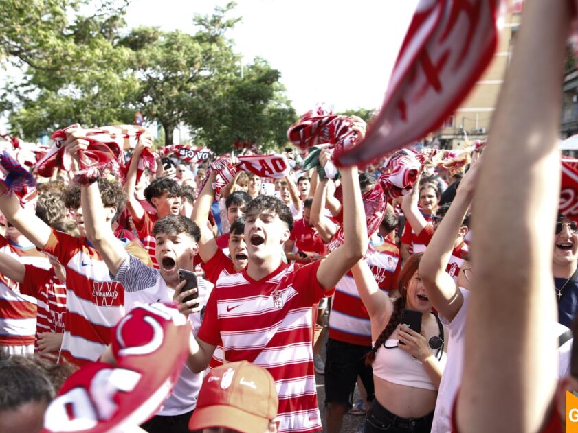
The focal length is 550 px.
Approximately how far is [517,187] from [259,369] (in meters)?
1.51

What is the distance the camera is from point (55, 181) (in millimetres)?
5860

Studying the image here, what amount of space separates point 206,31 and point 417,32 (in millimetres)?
37112

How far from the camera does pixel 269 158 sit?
390 centimetres

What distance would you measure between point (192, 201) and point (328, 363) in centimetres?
279

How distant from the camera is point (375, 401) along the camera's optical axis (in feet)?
9.70

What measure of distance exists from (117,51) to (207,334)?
15.3 meters

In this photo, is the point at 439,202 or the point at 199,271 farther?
the point at 439,202

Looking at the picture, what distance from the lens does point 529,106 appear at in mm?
735

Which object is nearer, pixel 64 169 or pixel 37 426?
pixel 37 426

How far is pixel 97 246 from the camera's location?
3002 mm

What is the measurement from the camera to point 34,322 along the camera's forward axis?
404 cm

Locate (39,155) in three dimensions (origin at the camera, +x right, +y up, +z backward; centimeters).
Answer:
(-296, 73, -651)

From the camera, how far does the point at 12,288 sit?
13.0 ft

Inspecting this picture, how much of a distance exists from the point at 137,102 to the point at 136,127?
2990cm

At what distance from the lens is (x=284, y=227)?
3248mm

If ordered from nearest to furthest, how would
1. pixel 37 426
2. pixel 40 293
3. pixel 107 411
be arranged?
pixel 107 411 → pixel 37 426 → pixel 40 293

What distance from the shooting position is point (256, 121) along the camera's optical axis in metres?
33.3

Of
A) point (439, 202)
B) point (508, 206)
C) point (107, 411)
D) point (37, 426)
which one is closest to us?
point (508, 206)

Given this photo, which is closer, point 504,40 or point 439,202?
point 504,40

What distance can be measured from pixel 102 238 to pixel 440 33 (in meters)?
2.49

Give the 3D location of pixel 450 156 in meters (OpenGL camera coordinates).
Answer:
(2.19, 0.81, -7.55)

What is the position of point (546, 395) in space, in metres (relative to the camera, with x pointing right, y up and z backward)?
(0.37, -0.26, -0.81)
